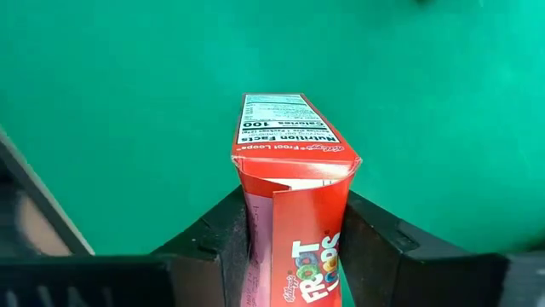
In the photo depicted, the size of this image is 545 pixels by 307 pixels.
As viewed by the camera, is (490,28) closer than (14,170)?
Yes

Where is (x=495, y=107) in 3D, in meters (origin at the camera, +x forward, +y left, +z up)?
(0.223, -0.181, 0.038)

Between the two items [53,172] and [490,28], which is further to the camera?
[53,172]

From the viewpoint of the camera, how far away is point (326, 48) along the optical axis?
23.3cm

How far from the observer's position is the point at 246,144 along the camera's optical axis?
9.5 cm

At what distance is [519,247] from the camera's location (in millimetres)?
239

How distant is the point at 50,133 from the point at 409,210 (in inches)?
14.07

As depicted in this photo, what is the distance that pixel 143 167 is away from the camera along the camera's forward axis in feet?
0.900

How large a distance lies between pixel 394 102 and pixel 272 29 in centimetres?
12.0

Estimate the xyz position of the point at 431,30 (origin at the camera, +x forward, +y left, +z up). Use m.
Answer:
(0.220, -0.127, 0.099)

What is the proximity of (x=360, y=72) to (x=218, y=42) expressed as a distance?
12.5 cm

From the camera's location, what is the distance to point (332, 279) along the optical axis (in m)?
0.093

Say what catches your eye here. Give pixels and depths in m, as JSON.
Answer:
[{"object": "pink-red cereal box", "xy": [293, 162], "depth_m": 0.083}]

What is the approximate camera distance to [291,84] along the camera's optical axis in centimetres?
24.1

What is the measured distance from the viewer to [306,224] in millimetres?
85

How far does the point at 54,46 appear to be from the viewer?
0.870ft

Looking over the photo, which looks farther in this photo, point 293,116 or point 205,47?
point 205,47

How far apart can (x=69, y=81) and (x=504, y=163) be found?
0.401 meters
